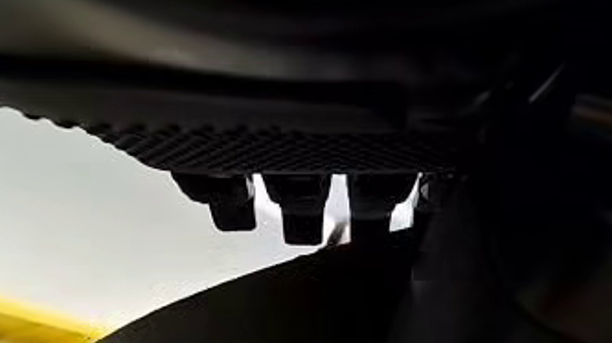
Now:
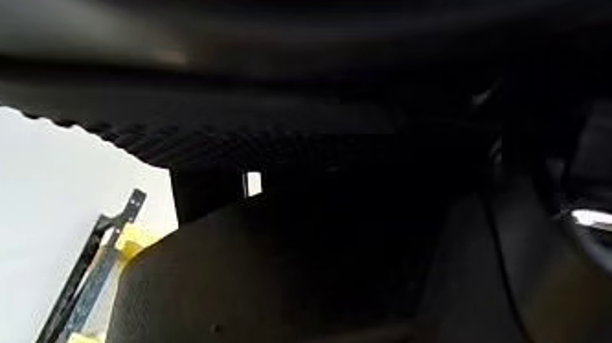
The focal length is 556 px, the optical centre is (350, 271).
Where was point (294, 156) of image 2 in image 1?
on the gripper
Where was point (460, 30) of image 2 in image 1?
on the gripper
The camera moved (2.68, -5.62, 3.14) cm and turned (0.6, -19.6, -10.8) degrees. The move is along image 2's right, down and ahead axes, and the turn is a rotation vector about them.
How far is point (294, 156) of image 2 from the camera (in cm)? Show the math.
Same point in image 1: it moves with the camera, so can't triangulate
Depth ≈ 7.9 cm
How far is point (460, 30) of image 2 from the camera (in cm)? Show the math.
Same point in image 1: it moves with the camera, so can't triangulate
Depth ≈ 5.9 cm
